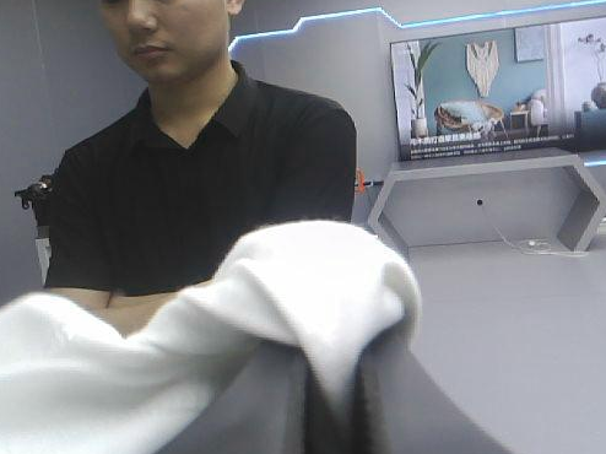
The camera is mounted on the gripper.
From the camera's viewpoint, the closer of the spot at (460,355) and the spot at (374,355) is the spot at (374,355).
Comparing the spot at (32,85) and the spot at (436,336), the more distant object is the spot at (32,85).
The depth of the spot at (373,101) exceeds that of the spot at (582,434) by 3.25 m.
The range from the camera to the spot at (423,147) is 5.25 m.
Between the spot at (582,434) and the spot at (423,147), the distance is 3.29 m.
